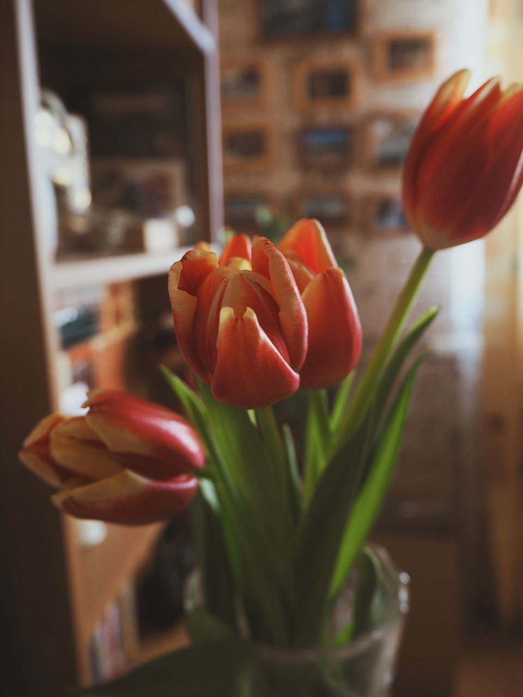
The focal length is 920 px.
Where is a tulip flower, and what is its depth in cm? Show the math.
Position in the image: (117, 459)
Edges: (22, 450), (201, 466)
Span in the image = √((201 − 22)² + (466 − 450)²) = 180 px
Real span ≈ 6.2 cm
Distance = focal length × real span ÷ span in the image = 920 × 6.2 ÷ 180 = 31.7 cm
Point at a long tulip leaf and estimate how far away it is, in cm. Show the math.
Position in the image: (253, 514)
Edges: (201, 382), (283, 639)
Span in the image = √((283 − 201)² + (639 − 382)²) = 270 px
Real span ≈ 10.1 cm
Distance = focal length × real span ÷ span in the image = 920 × 10.1 ÷ 270 = 34.4 cm
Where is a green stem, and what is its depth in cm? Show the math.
Position in the image: (383, 348)
Edges: (336, 448), (428, 249)
Span in the image = √((428 − 336)² + (448 − 249)²) = 219 px
Real span ≈ 8.2 cm
Distance = focal length × real span ÷ span in the image = 920 × 8.2 ÷ 219 = 34.4 cm
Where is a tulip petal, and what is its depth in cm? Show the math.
Position in the image: (427, 131)
Edges: (408, 219), (458, 71)
Span in the image = √((458 − 408)² + (219 − 71)²) = 156 px
Real span ≈ 5.4 cm
Distance = focal length × real span ÷ span in the image = 920 × 5.4 ÷ 156 = 31.8 cm
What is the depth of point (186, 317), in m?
0.277
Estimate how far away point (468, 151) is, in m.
0.309
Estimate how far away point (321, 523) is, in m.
0.348
